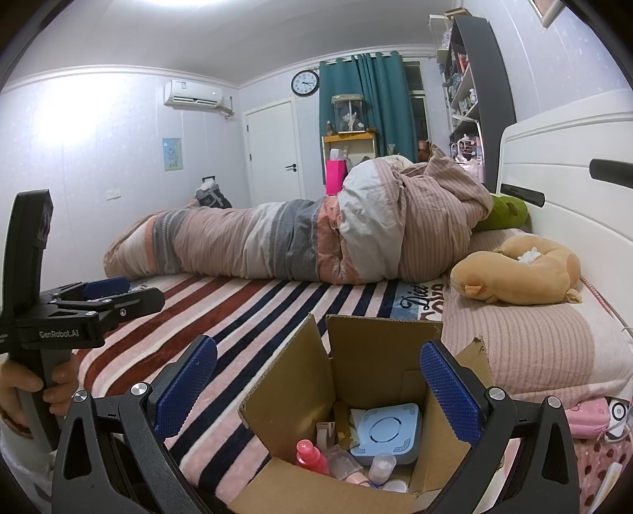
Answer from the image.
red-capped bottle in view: yes
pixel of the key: not visible
